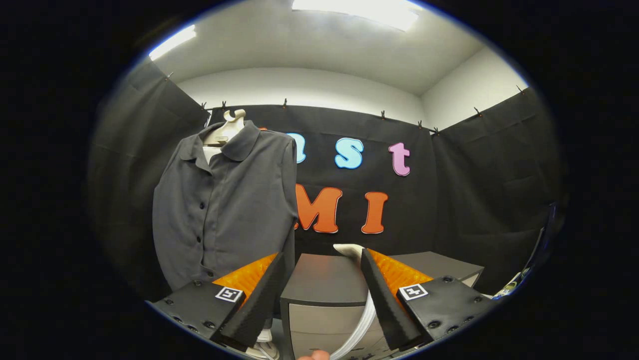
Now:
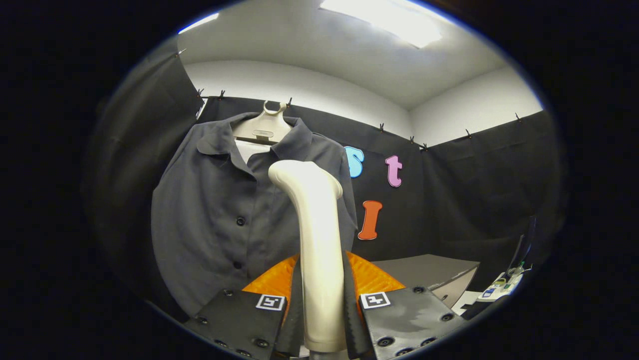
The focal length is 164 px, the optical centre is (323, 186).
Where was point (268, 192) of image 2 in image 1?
[220, 183]
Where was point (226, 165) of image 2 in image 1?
[195, 166]
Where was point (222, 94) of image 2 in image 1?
[224, 104]
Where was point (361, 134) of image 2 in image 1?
[360, 124]
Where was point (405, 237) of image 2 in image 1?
[418, 229]
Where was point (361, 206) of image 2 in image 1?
[362, 198]
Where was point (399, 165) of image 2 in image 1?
[406, 152]
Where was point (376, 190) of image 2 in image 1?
[380, 180]
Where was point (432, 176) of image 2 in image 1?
[444, 162]
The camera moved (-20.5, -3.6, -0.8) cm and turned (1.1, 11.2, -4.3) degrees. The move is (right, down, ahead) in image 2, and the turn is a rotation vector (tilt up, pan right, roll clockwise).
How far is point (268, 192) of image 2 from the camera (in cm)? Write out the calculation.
In image 1: (220, 183)
Lens distortion: too large to triangulate
Estimated depth ≈ 29.0 cm
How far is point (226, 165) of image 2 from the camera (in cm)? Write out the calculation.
In image 1: (195, 166)
Lens distortion: too large to triangulate
Estimated depth ≈ 27.1 cm
